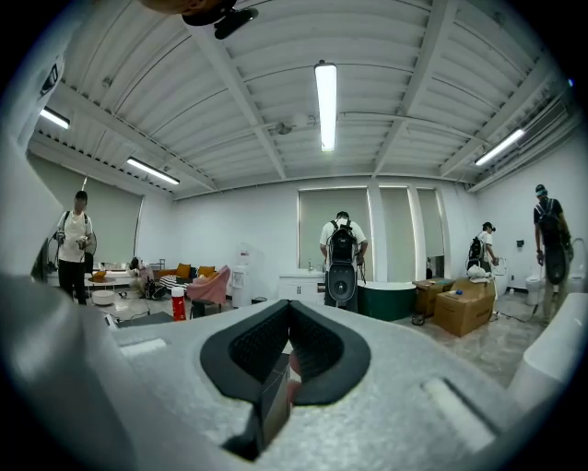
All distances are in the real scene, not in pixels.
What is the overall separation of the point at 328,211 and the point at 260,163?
1.809 metres

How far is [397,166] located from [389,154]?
2.703 ft

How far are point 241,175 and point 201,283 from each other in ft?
8.373

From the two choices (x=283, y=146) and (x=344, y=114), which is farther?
(x=283, y=146)

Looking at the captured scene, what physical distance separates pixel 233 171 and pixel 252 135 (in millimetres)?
1287

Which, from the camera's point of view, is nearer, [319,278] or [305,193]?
[319,278]

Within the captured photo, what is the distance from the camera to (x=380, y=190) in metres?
2.896

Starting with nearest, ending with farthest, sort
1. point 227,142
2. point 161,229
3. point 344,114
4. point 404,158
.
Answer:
point 344,114 < point 227,142 < point 404,158 < point 161,229

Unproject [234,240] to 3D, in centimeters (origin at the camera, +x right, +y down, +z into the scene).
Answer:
(-143.6, 11.5, 322.6)

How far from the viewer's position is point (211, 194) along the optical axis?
3531mm

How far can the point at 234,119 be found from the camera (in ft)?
5.033

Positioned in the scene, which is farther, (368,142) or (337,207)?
(337,207)

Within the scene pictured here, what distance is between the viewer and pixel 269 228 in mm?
3131

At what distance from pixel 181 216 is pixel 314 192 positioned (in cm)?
406.0

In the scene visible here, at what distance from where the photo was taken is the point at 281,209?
10.335 ft

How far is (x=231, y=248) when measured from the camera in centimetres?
321.2

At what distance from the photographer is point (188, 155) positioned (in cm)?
211.5

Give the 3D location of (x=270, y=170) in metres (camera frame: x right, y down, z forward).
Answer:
(-0.537, -1.480, 3.005)

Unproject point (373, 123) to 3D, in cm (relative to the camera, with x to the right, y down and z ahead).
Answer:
(119.8, -166.9, 157.7)

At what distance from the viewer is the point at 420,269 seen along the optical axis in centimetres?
246.3

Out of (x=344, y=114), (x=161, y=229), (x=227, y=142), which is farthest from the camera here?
(x=161, y=229)

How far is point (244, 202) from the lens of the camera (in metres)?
3.318

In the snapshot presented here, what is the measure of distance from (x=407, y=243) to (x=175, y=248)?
626.4cm
